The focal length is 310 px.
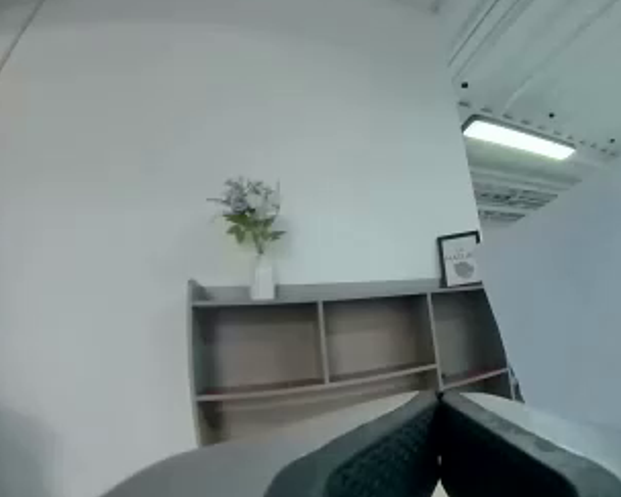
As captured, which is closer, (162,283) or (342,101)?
(162,283)

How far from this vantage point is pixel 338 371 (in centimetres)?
90.9

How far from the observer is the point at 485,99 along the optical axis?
7.557 feet

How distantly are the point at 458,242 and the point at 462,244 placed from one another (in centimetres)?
1.8

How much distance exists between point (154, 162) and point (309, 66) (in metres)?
0.705

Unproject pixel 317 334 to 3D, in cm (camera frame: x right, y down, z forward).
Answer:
(1.3, 24.5, 89.6)

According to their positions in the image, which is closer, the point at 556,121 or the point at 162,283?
the point at 162,283

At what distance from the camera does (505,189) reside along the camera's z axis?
386.6 cm

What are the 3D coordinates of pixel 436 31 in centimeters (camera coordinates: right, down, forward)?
(63.0, -129.0, 148.3)

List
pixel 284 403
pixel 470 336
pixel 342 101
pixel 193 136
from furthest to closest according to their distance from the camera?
1. pixel 342 101
2. pixel 193 136
3. pixel 470 336
4. pixel 284 403

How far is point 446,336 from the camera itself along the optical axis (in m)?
0.965

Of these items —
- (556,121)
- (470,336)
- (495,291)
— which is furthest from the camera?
(556,121)

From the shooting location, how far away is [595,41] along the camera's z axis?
4.620 feet

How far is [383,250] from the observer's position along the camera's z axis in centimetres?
103.5

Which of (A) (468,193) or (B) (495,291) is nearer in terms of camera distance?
(B) (495,291)

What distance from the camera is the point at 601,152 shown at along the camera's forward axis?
2.612 m

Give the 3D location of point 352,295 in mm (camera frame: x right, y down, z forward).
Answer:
(109, 129, 844)

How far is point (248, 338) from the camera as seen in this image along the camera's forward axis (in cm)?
91.7

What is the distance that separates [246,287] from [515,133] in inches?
89.40

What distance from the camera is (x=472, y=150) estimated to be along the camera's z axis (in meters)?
3.041

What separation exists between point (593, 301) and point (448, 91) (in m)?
1.508

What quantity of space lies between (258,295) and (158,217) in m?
0.409

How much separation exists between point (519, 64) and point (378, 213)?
2.080 m
